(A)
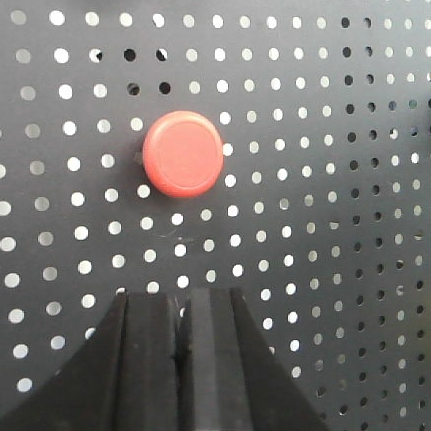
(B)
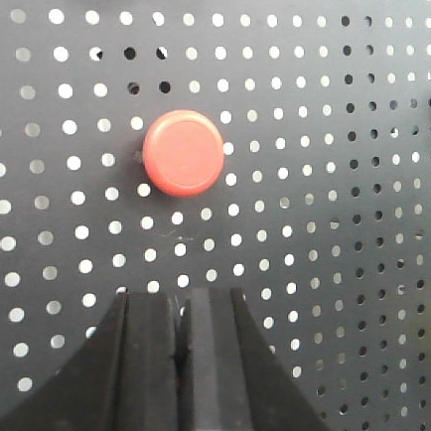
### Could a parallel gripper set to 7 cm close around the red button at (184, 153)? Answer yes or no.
yes

